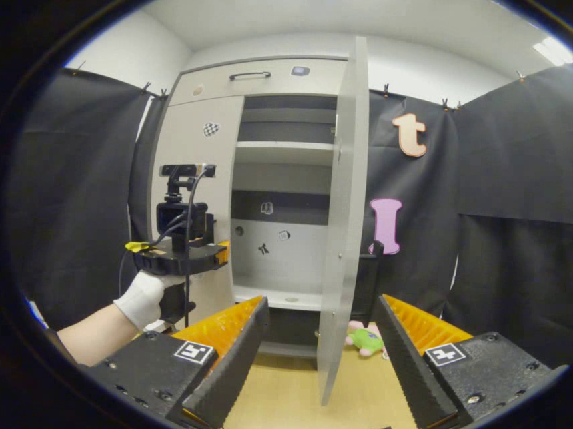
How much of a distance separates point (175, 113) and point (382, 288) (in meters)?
1.270

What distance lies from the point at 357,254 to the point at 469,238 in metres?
1.073

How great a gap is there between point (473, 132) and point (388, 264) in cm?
101.1

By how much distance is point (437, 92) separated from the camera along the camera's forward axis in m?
0.944

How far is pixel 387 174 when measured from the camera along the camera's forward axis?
3.197 feet

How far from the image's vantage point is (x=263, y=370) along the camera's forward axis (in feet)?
1.905

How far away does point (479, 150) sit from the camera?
73.7 centimetres

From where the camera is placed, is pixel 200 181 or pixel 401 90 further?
pixel 401 90

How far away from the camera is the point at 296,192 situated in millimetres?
813

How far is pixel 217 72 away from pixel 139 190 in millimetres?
873

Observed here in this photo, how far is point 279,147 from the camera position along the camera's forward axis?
1.586 ft

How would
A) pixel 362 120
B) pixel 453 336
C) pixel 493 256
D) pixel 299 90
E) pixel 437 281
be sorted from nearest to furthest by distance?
1. pixel 453 336
2. pixel 362 120
3. pixel 299 90
4. pixel 493 256
5. pixel 437 281

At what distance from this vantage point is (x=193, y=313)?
556 millimetres

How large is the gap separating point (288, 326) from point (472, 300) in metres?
0.958

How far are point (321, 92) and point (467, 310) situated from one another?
1.310m

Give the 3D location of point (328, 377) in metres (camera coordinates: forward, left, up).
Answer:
(0.261, -0.056, -0.319)

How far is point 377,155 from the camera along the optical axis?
3.196ft

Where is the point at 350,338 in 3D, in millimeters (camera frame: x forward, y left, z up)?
(677, -228, -550)

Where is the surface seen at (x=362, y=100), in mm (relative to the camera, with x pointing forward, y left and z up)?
(205, -82, 153)

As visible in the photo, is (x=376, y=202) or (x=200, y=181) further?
(x=376, y=202)

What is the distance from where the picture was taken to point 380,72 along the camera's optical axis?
0.996 m

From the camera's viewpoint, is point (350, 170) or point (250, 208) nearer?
point (350, 170)

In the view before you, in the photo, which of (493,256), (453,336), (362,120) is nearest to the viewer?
(453,336)
